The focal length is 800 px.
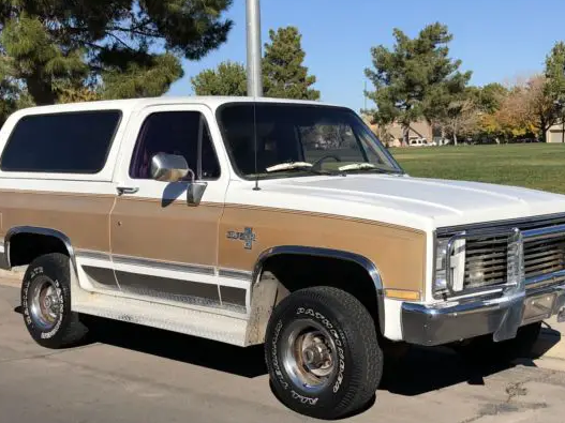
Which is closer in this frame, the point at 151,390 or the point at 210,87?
the point at 151,390

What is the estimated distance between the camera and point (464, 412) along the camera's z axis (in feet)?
17.4

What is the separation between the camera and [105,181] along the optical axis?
21.0 feet

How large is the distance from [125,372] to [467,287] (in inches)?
118

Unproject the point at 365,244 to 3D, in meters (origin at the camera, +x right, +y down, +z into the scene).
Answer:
(0.49, 0.20, 4.73)

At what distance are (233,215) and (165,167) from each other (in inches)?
22.1

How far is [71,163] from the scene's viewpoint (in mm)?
6805

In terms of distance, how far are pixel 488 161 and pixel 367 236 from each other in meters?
34.5

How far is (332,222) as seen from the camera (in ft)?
16.0

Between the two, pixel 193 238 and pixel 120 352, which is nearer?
pixel 193 238

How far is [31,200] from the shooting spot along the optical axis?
7.04m

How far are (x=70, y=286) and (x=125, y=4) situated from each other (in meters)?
12.0

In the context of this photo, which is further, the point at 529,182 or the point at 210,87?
the point at 210,87

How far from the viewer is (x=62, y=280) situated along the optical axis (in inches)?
268

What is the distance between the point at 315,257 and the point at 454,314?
1008mm

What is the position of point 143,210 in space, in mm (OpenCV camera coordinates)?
(-1055, -8, 6052)

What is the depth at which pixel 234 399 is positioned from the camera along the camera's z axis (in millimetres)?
5616

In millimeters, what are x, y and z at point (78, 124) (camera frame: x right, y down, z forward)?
(-1754, -747, 6895)

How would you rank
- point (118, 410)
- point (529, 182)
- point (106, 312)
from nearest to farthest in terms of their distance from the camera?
point (118, 410), point (106, 312), point (529, 182)

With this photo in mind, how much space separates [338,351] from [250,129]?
1.87 metres

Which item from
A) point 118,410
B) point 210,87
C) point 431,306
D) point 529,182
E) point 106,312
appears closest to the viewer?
point 431,306

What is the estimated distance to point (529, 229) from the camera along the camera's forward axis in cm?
503

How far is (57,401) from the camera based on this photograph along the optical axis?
5626mm
